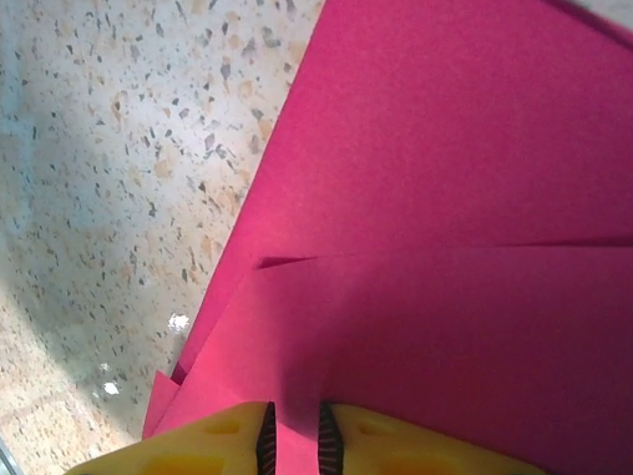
Quick one: the point at 66,124 or the point at 494,402, which is farther out from the camera?
Answer:
the point at 66,124
Can you tell how far the paper at 489,165 is from the camera in millimetres? Write numbers in words.
Answer:
sixty-four millimetres
The point at 212,82: more than 57 millimetres from the lens or not?
Answer:
yes
What's the range from the camera to the point at 162,112 in millimetres? Write numbers in words.
Answer:
one hundred three millimetres
How far does the point at 504,157 lie from the point of view of this shot in millimetres? Write numbers in words.
Answer:
sixty-three millimetres
Tell me the distance from the viewpoint to the point at 236,168. Give it in millimetres. Write numbers in words.
Answer:
ninety-three millimetres
How far off is the point at 226,122 from whoever took this picture in millimetres? Write numbers in words.
Answer:
ninety-two millimetres
